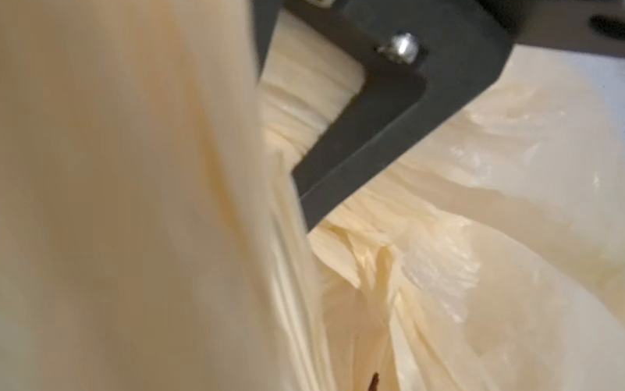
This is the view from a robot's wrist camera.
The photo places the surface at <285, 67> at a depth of 10 centimetres.
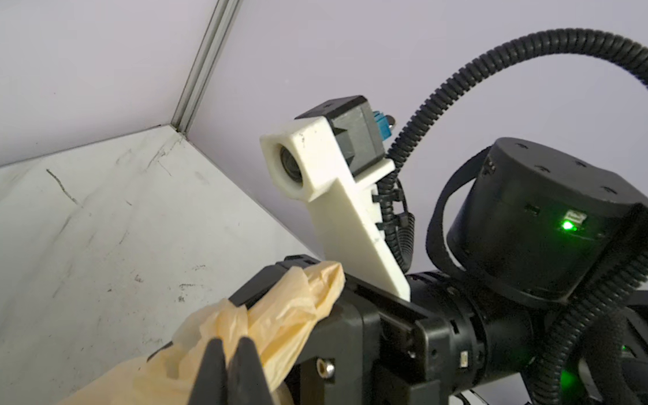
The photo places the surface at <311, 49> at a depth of 64 centimetres.
